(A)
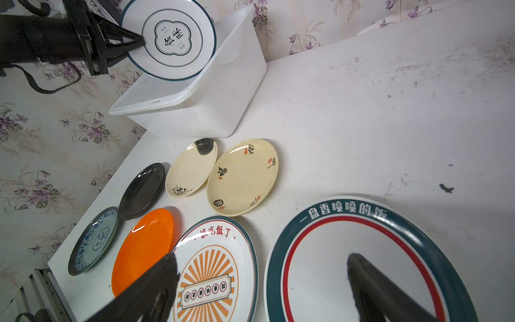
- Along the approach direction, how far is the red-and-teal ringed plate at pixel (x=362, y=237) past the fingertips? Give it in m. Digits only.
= 0.083
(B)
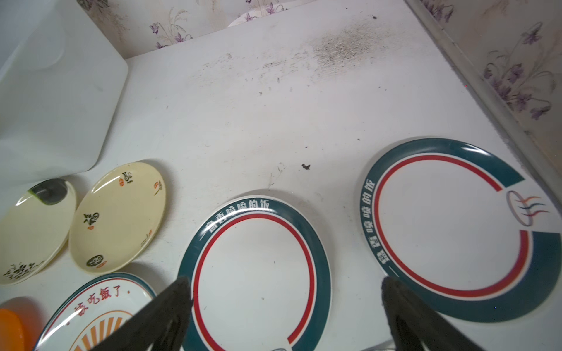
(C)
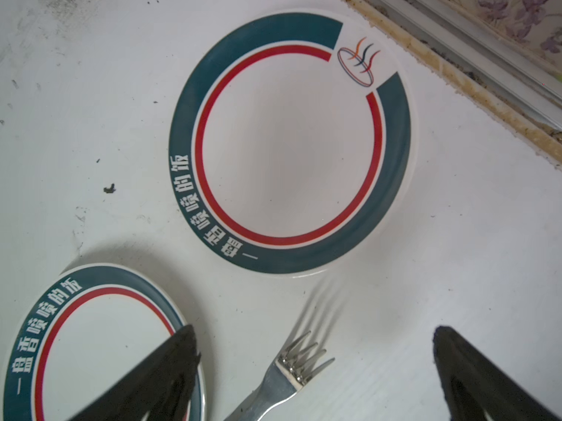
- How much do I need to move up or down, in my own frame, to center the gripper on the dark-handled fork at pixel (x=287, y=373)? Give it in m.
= down by 0.088
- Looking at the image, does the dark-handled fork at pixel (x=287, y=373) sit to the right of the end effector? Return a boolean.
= False
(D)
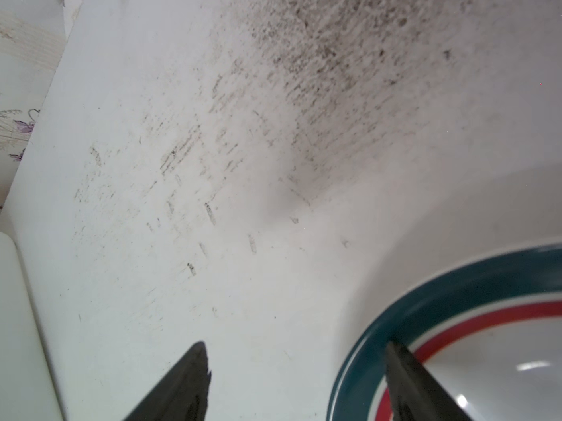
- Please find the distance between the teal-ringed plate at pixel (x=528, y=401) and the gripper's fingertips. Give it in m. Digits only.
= 0.077
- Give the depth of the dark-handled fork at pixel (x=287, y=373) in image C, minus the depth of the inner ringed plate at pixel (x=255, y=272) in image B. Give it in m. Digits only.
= -0.061
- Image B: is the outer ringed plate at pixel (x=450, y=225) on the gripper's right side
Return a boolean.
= True
